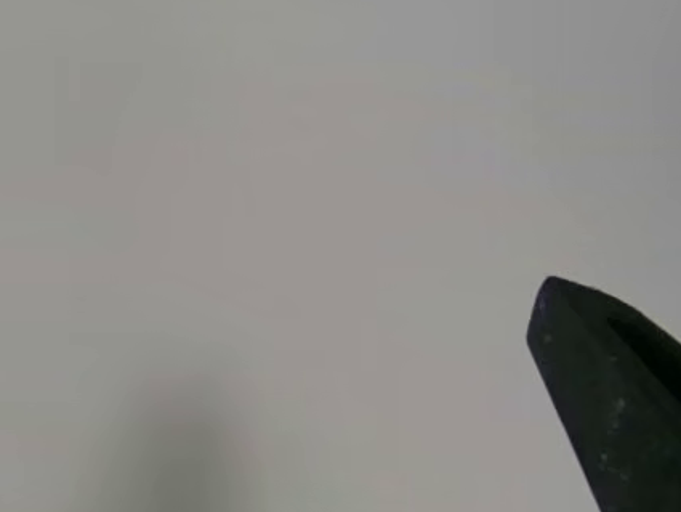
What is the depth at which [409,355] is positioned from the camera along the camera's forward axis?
0.226m

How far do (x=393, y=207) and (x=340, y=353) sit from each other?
0.038 meters

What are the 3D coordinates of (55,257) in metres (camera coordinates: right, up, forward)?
(-0.063, 0.000, 0.225)

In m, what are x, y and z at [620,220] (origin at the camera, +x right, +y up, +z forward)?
(0.058, 0.007, 0.249)

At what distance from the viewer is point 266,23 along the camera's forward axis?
0.265 m

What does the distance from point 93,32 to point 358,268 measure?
0.090 metres

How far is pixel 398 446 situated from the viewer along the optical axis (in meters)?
0.215

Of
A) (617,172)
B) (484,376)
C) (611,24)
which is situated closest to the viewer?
(484,376)

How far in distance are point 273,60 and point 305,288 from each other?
63 mm

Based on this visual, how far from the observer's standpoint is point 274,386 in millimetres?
218

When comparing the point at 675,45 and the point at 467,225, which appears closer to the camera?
the point at 467,225

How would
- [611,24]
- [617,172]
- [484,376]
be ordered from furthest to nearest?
1. [611,24]
2. [617,172]
3. [484,376]

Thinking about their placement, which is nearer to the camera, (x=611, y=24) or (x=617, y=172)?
(x=617, y=172)

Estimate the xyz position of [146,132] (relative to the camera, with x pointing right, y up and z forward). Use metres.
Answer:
(-0.046, 0.029, 0.245)

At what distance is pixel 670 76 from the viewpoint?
27.0 cm

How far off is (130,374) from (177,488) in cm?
2.7

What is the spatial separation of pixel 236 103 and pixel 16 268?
6.7 centimetres

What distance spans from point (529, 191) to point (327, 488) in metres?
0.084

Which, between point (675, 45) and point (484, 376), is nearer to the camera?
point (484, 376)

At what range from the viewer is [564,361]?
12.7cm

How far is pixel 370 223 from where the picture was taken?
0.240 meters

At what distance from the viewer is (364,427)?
216mm

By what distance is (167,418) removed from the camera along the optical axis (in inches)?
8.30
